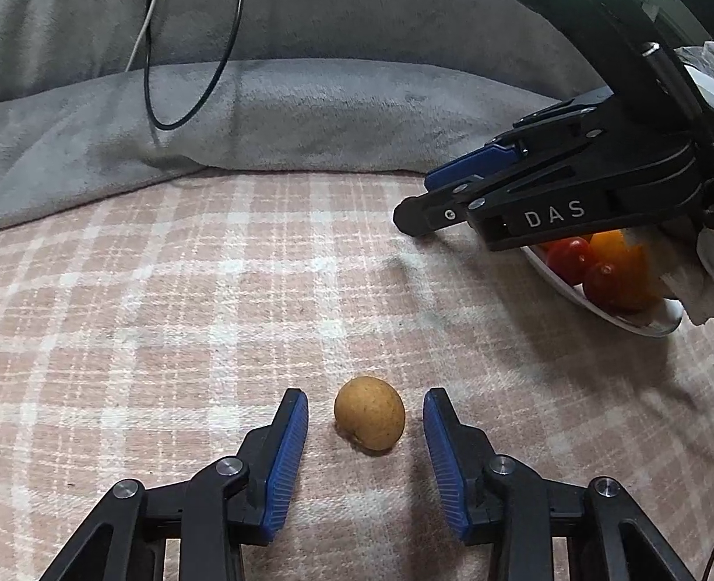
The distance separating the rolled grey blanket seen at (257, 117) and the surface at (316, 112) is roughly 37 mm.
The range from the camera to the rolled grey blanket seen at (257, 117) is 200 mm.
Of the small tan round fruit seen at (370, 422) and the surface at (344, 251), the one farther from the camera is the surface at (344, 251).
